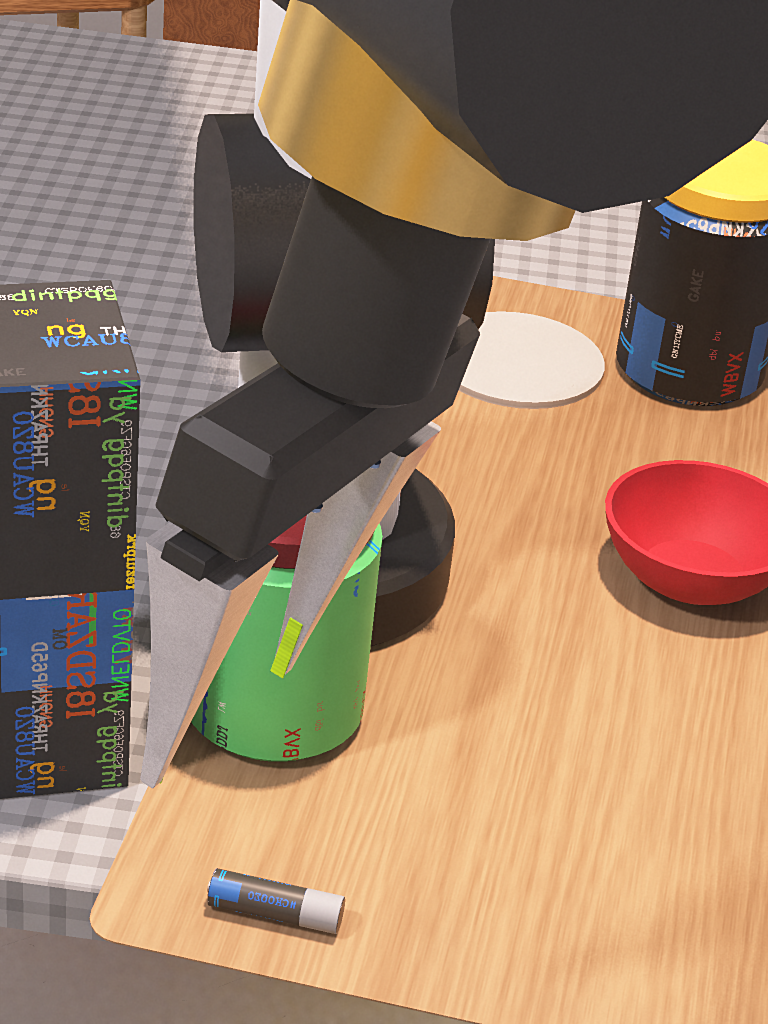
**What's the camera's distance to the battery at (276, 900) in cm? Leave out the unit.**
82.4

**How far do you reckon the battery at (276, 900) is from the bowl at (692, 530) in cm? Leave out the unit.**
32.7

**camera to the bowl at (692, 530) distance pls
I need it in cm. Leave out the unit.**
105.6

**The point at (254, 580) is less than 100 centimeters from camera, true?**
yes

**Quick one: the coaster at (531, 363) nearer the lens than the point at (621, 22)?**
no

